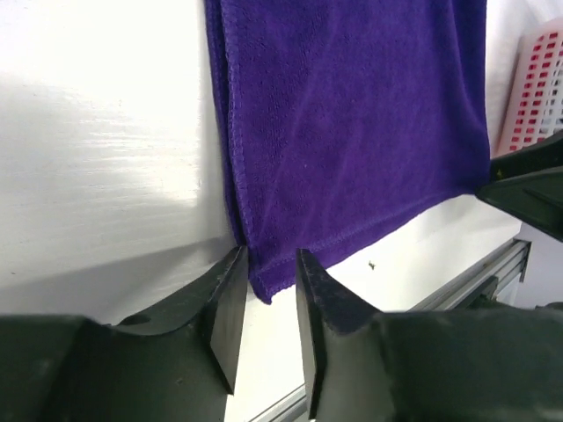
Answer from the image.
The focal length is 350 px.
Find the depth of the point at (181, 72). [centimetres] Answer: 13.3 cm
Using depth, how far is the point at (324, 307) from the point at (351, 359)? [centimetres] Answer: 3.6 cm
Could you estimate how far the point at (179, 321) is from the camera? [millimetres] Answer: 72 mm
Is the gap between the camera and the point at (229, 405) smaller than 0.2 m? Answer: yes
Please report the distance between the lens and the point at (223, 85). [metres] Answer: 0.144 m
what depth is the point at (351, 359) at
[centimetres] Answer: 4.5 cm
